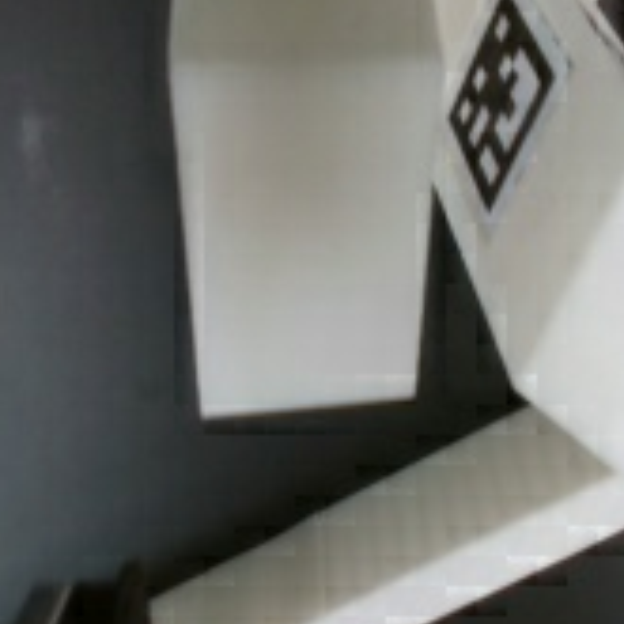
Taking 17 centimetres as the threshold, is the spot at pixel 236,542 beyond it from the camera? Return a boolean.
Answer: True
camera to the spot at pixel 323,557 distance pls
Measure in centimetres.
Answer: Around 24.7 centimetres
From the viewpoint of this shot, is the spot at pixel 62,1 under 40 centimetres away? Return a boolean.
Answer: True
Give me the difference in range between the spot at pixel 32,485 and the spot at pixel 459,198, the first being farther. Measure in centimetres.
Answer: Around 11.4 centimetres
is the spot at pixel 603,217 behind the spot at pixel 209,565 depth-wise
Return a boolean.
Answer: False
